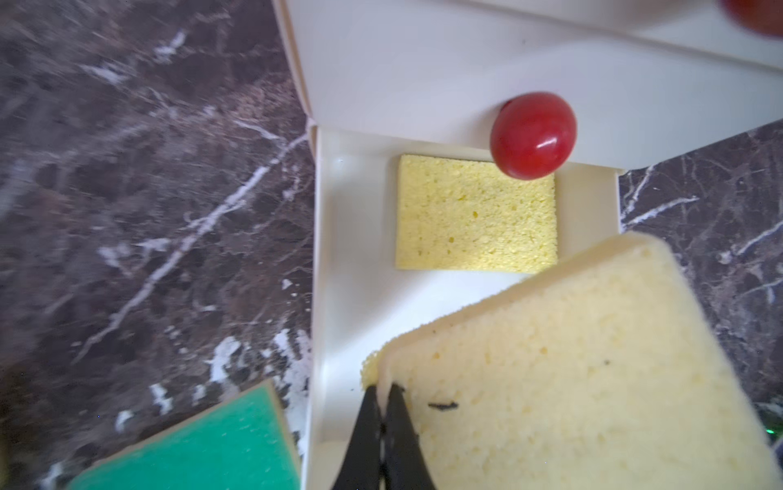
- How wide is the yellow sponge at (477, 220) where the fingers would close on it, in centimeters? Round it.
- Approximately 7 cm.
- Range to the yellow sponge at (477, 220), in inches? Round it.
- It's roughly 8 in from the lens.
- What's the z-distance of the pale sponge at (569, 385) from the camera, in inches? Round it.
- 3 in.
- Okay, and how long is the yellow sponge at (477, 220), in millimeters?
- I'd say 121 mm.
